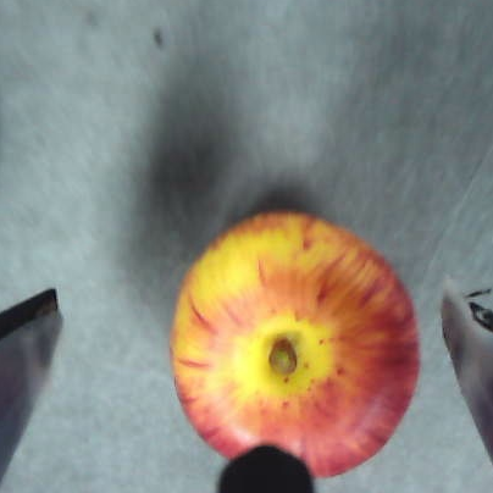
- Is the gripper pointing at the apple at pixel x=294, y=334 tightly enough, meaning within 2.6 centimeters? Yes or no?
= yes
